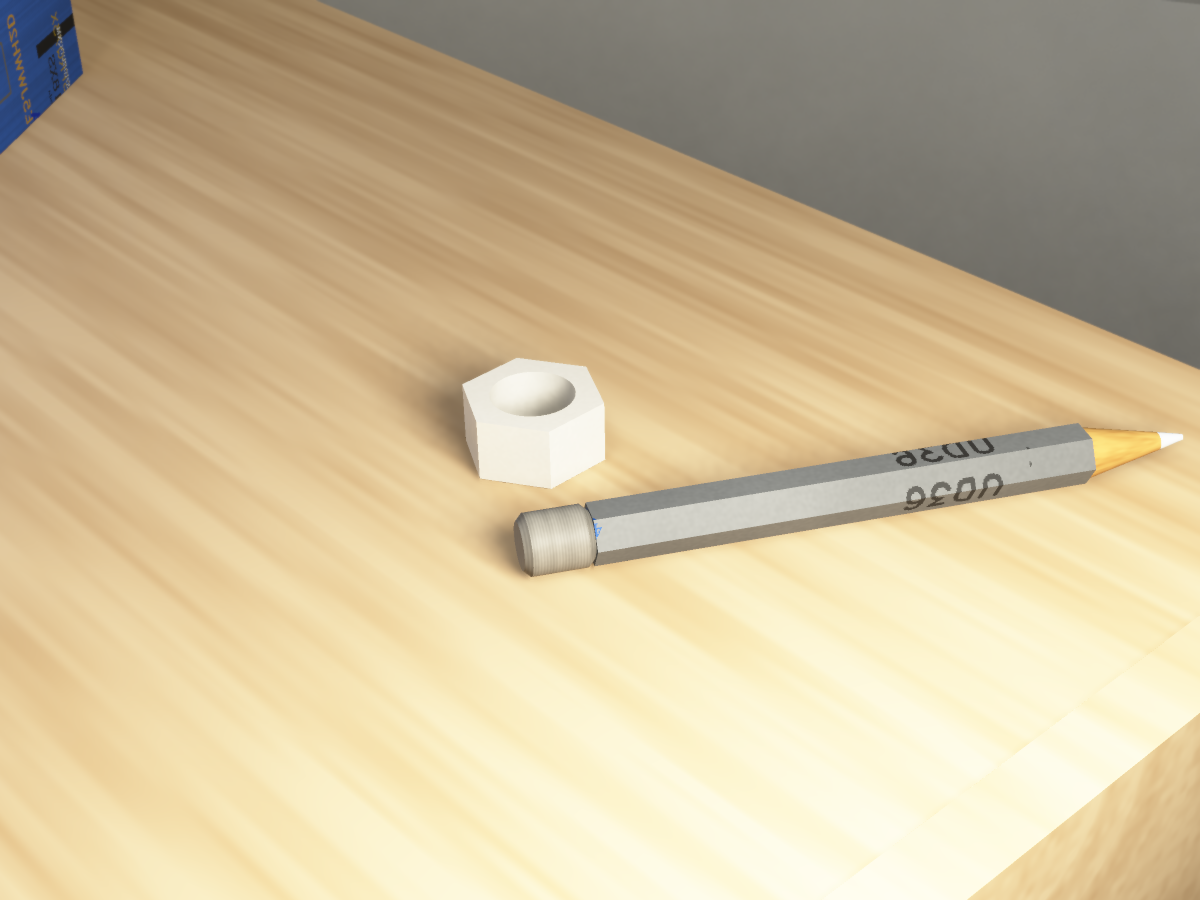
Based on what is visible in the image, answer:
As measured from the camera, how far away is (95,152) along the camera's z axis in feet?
1.274

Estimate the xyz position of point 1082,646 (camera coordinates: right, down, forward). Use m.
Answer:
(0.063, 0.026, 0.249)

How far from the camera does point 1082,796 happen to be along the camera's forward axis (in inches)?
8.87

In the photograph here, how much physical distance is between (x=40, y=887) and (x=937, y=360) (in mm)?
165

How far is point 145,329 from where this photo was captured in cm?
32.6

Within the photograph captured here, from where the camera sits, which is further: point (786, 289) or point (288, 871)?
point (786, 289)

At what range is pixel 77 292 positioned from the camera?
0.337 metres

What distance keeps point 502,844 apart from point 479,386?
0.285ft

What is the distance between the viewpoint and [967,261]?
35.22 inches

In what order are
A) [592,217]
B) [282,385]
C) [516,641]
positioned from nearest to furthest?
1. [516,641]
2. [282,385]
3. [592,217]

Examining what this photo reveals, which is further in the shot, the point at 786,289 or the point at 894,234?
the point at 894,234

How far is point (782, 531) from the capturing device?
0.270 m

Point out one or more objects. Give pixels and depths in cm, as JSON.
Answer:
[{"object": "pencil", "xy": [822, 496], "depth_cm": 26.8}]

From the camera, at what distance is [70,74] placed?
1.365ft

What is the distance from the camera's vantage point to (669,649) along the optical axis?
25.0cm

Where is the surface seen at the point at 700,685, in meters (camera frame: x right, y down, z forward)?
(0.013, 0.030, 0.244)

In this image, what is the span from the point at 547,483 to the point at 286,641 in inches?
1.91

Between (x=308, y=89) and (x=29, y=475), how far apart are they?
6.00 inches
